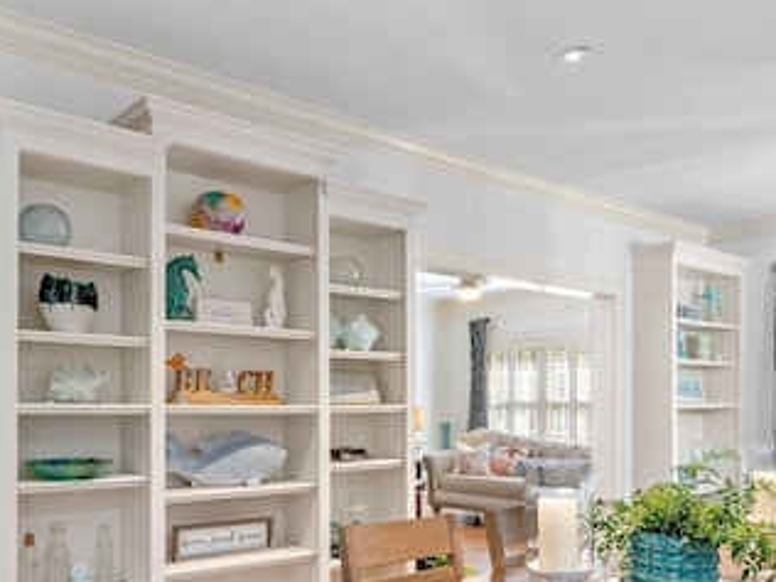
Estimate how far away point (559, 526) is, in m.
1.45
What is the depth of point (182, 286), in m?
3.05
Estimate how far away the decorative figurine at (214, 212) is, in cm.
310.6
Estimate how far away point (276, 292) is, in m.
3.29
